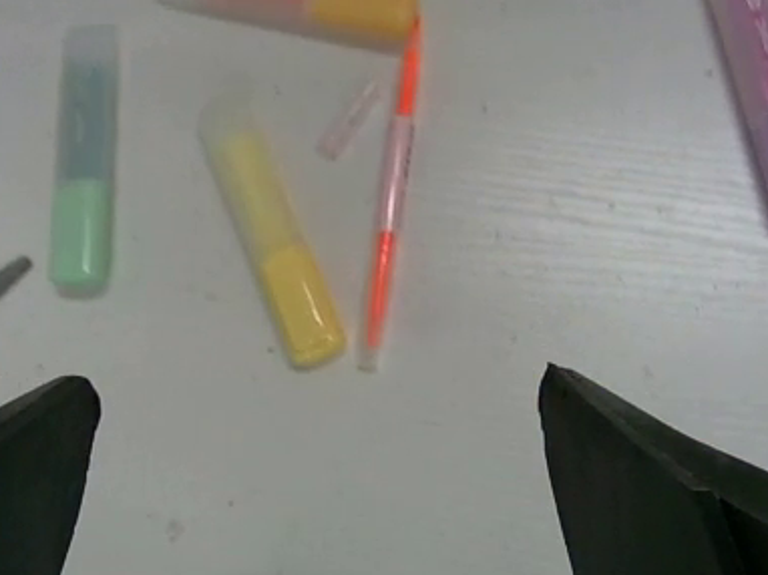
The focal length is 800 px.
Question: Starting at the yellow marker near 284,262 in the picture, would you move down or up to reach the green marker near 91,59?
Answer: up

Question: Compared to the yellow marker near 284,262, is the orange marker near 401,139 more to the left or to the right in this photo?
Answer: right

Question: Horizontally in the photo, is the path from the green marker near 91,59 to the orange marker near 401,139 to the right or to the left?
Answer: right

